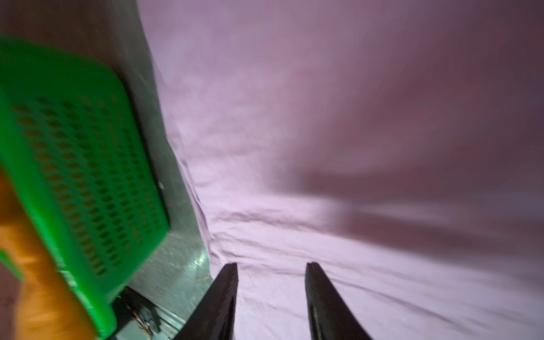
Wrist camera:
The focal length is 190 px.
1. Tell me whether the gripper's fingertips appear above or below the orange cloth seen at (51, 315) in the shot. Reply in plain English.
In the shot, the gripper's fingertips are above the orange cloth seen at (51, 315).
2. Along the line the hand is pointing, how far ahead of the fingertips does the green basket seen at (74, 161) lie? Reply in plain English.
3 in.
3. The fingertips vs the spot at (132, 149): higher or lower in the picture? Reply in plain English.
In the picture, the fingertips appear lower than the spot at (132, 149).
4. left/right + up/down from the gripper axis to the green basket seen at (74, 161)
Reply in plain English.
You'd move 6 in to the left and 1 in up.
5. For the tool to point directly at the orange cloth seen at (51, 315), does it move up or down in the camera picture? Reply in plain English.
Direction: down.
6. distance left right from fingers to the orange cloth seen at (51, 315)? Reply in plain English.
6 in to the left, roughly.
